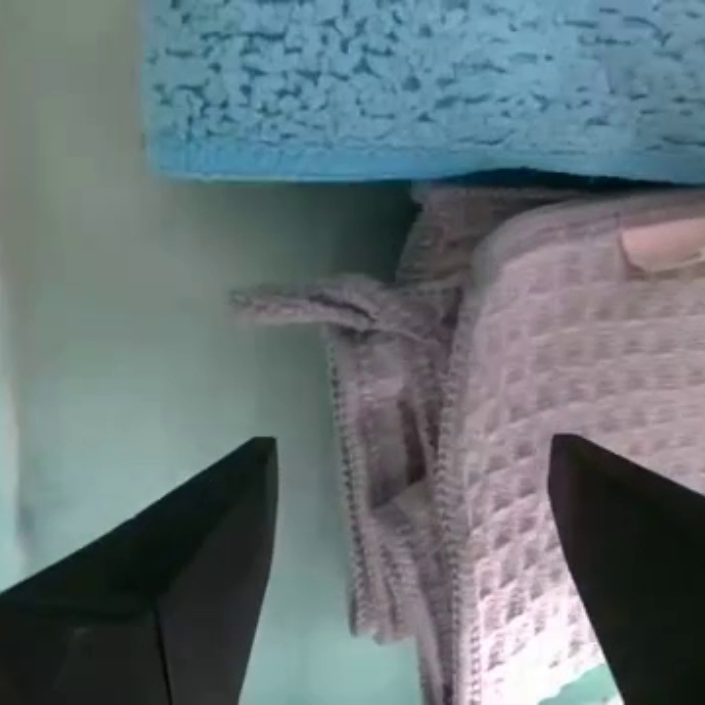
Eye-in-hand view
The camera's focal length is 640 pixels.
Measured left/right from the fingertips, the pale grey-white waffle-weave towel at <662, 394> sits two inches right.
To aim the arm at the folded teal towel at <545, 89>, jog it one inch right and two inches up.
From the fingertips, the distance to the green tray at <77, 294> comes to three inches.
